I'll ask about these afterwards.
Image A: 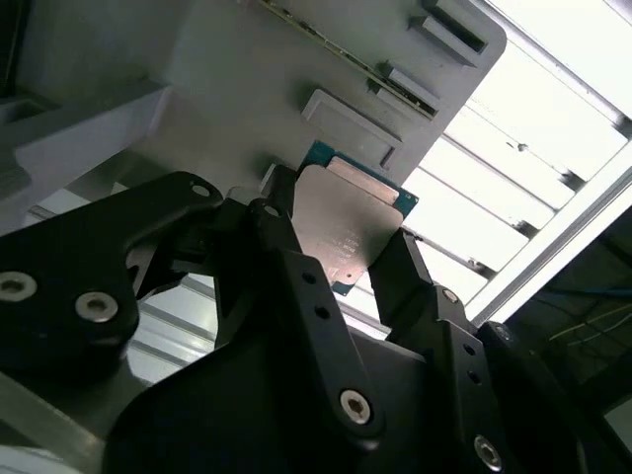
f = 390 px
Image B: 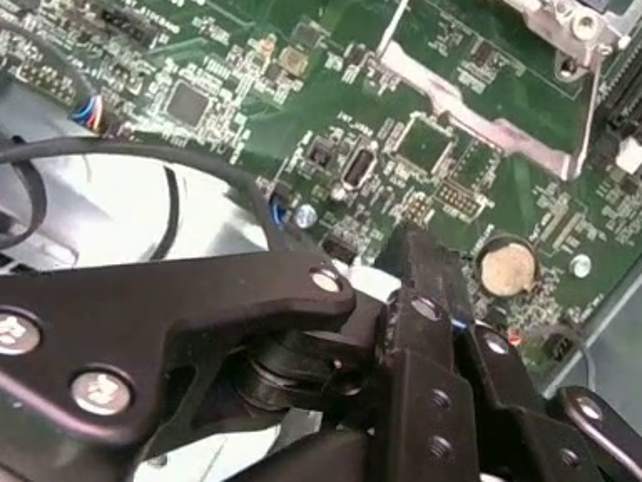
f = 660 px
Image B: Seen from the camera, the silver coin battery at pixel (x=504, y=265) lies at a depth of two hundred thirty-four millimetres.
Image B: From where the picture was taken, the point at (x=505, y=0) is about two hundred eight millimetres away.
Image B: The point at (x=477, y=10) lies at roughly two hundred thirteen millimetres from the camera.
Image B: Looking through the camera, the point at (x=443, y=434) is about eighty-two millimetres away.
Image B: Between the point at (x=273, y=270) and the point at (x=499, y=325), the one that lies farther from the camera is the point at (x=499, y=325).
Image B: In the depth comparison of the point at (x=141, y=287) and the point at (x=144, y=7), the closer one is the point at (x=141, y=287).
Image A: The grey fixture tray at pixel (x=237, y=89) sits two hundred thirteen millimetres from the camera.
